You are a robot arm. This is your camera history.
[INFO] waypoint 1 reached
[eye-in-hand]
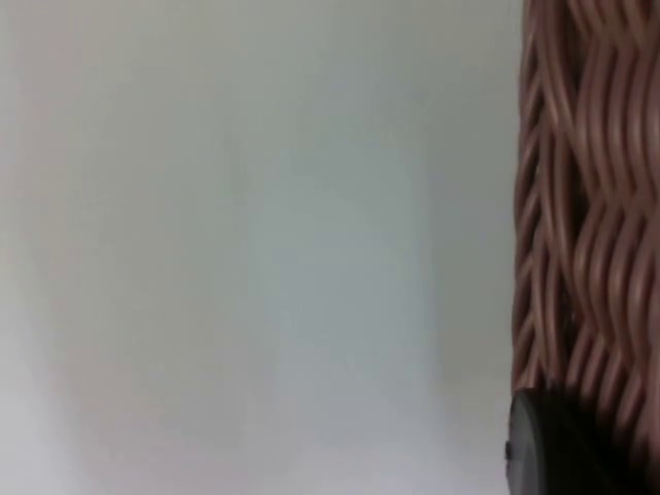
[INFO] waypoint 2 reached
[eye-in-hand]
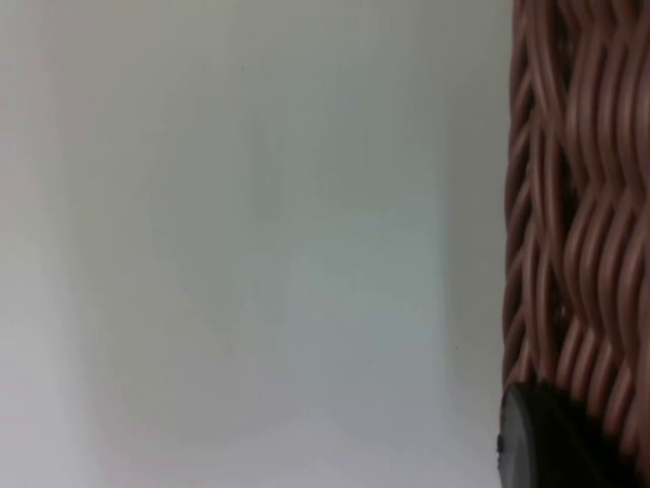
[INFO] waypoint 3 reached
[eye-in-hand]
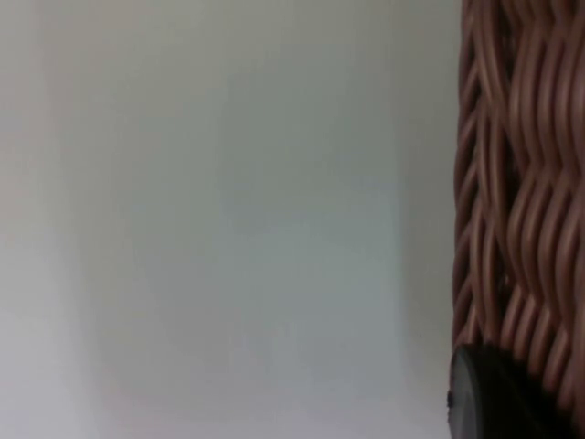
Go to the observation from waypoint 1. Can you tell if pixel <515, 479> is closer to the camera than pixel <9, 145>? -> Yes
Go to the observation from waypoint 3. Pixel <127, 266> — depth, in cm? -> 21.8 cm
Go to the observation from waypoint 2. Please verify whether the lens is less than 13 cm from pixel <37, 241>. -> No
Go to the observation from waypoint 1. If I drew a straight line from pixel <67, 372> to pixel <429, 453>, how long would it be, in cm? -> 15.4 cm
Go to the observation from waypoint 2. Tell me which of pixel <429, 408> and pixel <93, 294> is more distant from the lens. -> Pixel <429, 408>
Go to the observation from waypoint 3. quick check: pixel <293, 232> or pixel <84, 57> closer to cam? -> Pixel <84, 57>
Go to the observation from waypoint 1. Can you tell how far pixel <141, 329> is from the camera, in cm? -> 22.7 cm
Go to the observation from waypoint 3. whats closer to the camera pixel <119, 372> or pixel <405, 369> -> Pixel <119, 372>
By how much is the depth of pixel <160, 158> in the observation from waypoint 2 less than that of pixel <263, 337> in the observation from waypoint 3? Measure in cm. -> 3.2 cm
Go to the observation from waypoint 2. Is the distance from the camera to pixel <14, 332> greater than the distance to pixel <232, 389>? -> No
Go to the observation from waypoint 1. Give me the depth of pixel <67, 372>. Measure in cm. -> 21.9 cm
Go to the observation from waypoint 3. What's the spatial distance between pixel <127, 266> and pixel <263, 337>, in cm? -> 6.5 cm
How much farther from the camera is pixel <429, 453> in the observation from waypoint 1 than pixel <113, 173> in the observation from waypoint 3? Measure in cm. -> 7.0 cm
